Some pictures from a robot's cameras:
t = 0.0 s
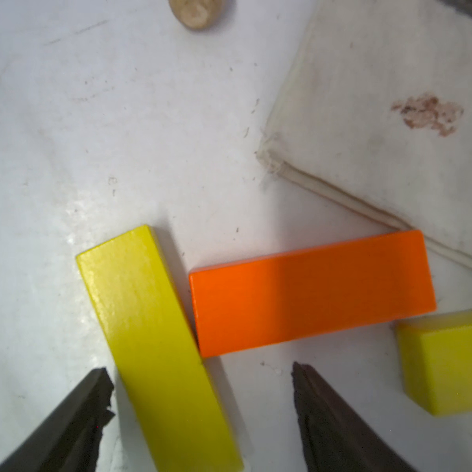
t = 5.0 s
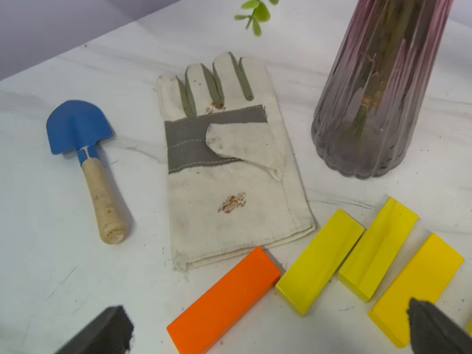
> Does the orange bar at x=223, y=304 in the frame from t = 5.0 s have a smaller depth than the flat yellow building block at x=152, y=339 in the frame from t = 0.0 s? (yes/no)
no
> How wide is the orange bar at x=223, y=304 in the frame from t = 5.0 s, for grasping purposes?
3.1 cm
